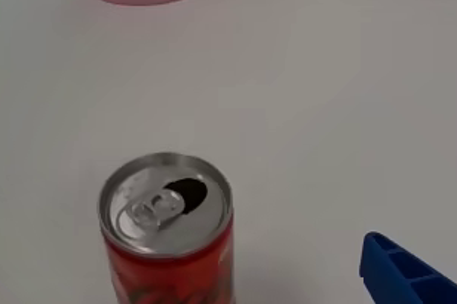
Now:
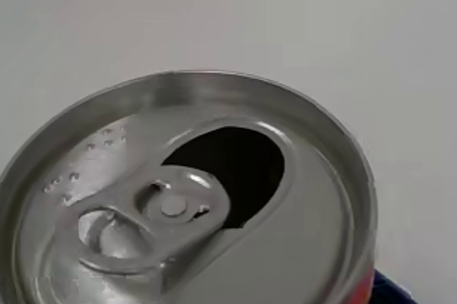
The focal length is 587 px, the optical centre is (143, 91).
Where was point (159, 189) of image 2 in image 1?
[160, 197]
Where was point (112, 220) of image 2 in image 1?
[143, 207]
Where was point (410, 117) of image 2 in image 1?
[317, 170]
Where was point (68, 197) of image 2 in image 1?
[128, 197]
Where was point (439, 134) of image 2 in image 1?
[331, 182]
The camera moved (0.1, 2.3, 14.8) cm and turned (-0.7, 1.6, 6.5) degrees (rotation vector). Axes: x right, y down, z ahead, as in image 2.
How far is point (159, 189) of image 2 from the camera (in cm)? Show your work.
In image 1: (160, 197)
Lens distortion: small
With the camera's turn undone = (160, 197) rotated by (0.7, -1.6, -6.5) degrees = (155, 188)
Parallax in x = 155 - 159 = -4 px, too small to triangulate
Estimated depth: about 8.5 cm
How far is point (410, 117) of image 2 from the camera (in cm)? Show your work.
In image 1: (317, 170)
Lens distortion: small
With the camera's turn undone = (317, 170) rotated by (0.7, -1.6, -6.5) degrees = (306, 143)
Parallax in x = 306 - 410 = -104 px
Pixels from centre = 306 - 143 = 163 px
Depth = (focal length * move right - pixels from centre * move ahead) / parallax = (587 * 0.1 - 163 * 14.8) / (-104) = (58.7 - 2412.4) / (-104) = -2353.7 / (-104) = 22.6 cm
